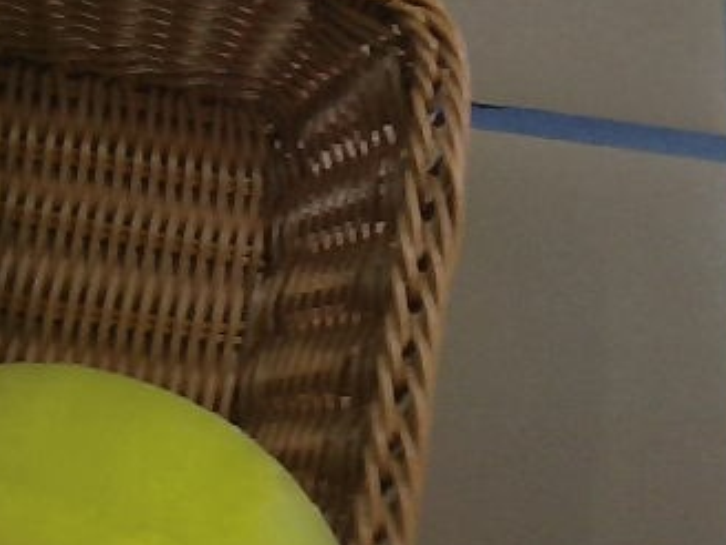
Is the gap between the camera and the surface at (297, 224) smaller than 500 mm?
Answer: Yes.
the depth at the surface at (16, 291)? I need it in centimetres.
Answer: Approximately 28.7 cm.
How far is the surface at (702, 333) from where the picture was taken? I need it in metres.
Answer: Approximately 0.341 m.
